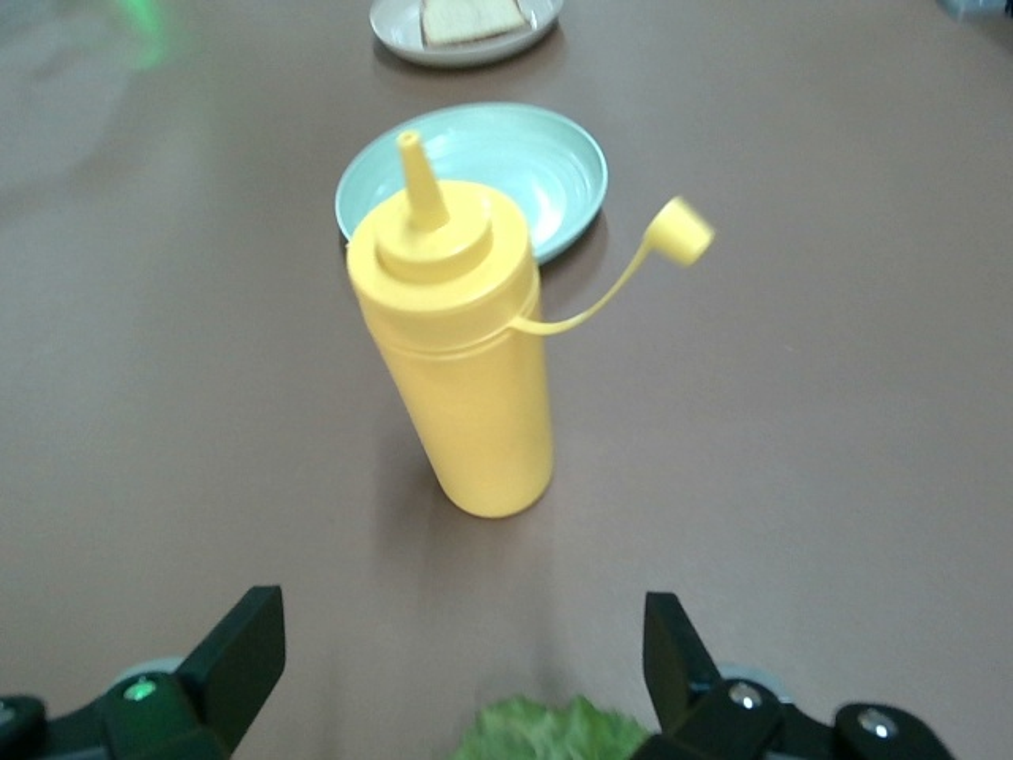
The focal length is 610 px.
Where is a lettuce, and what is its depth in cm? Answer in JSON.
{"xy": [515, 729], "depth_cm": 24.7}
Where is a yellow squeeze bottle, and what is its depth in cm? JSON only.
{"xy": [440, 262], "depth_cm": 18.2}
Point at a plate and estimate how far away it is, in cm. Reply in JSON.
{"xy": [526, 151], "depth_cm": 48.8}
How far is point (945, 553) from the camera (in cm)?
28.1
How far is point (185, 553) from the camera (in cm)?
32.3
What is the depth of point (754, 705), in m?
0.10
